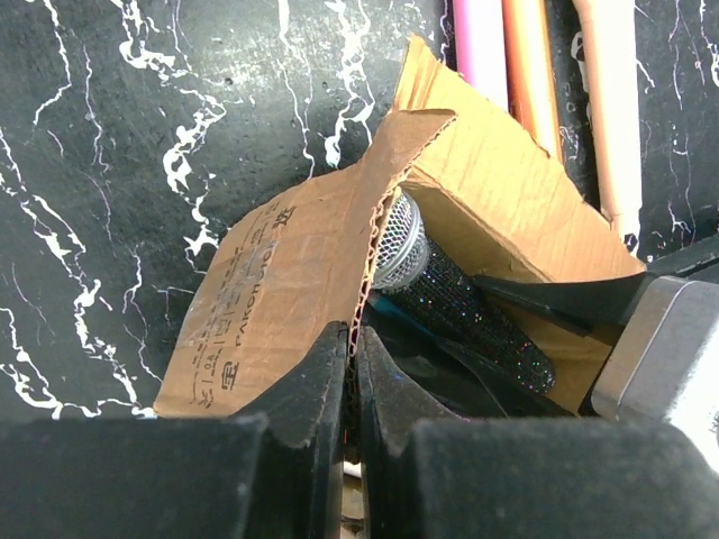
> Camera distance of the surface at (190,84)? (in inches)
~12.2 inches.
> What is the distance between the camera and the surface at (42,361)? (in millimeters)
~323 millimeters.
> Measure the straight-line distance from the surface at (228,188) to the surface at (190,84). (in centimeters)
~6.9 centimeters.
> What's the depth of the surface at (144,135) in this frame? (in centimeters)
~31.0 centimeters.
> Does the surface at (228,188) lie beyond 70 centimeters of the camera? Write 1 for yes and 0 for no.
0
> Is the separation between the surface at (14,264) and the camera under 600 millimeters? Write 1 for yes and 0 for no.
1
